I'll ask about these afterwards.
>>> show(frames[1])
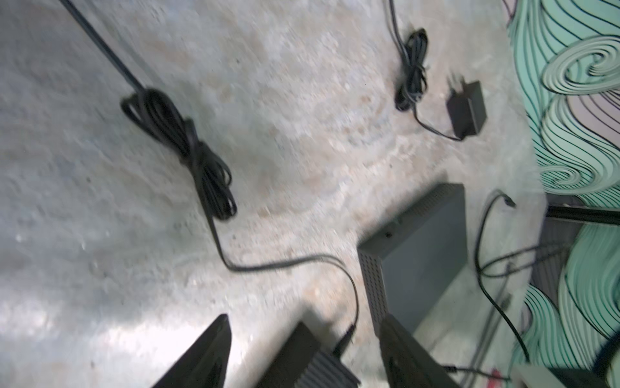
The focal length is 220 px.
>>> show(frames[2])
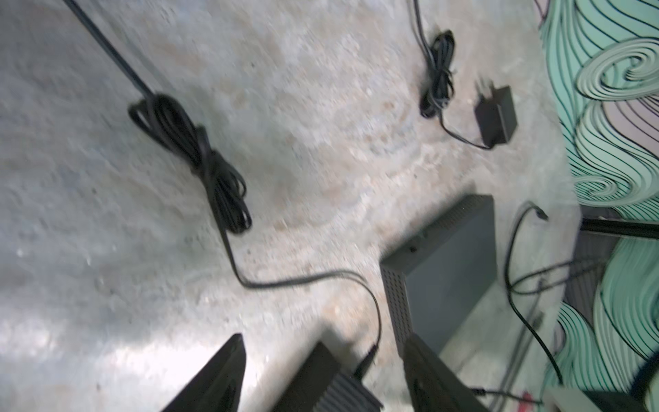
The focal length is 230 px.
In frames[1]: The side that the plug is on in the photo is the right.
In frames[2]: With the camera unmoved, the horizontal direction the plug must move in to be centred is left.
